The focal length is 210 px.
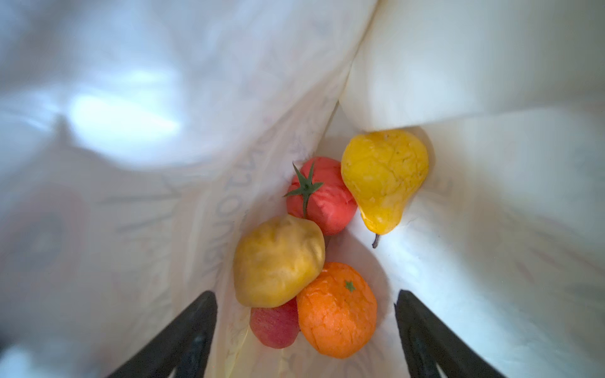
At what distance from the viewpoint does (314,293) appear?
0.554 ft

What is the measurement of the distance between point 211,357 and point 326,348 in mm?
115

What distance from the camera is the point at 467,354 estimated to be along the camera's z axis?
0.200ft

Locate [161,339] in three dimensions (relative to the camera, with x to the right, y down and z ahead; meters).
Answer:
(-0.044, 0.045, 0.065)

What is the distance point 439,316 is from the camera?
151mm

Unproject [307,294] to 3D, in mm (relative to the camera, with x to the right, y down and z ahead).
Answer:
(2, 86, 172)

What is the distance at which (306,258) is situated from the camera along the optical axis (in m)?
0.164

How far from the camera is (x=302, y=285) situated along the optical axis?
167 millimetres

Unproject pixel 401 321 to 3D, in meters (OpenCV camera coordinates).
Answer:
(0.041, 0.056, 0.091)

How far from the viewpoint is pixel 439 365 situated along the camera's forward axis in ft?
0.219

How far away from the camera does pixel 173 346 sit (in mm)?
65

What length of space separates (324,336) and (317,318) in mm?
12

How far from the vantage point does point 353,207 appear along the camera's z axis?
190 mm

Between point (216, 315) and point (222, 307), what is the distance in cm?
11.5

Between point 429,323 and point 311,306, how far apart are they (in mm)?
112

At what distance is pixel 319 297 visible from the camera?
16.7 cm
